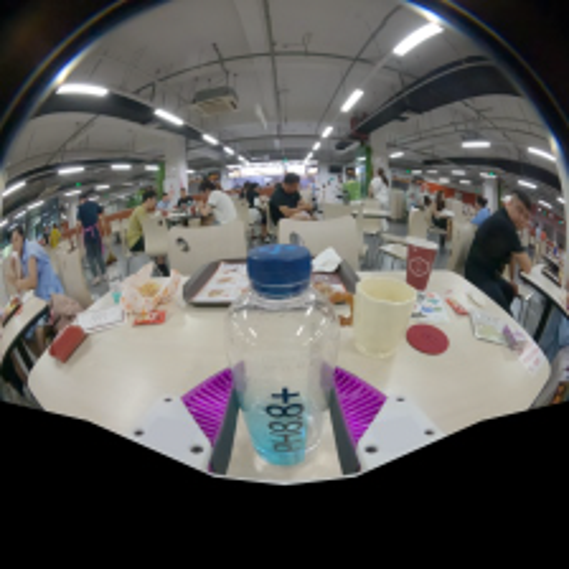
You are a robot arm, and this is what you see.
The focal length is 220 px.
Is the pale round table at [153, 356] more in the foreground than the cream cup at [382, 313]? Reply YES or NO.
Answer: NO
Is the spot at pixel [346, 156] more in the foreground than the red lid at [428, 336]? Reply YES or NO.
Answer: NO
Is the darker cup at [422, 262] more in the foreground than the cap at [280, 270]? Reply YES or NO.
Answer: NO
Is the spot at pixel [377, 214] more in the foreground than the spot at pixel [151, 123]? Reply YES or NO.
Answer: YES
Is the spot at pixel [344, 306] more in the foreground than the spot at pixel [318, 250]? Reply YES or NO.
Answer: YES
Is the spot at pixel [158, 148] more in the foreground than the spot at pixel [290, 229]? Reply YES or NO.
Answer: NO
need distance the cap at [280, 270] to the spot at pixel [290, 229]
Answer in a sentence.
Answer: The Euclidean distance from the cap at [280, 270] to the spot at pixel [290, 229] measures 75.1 centimetres.
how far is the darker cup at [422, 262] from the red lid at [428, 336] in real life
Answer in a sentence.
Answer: Taking depth into account, the red lid at [428, 336] and the darker cup at [422, 262] are 21.5 centimetres apart.
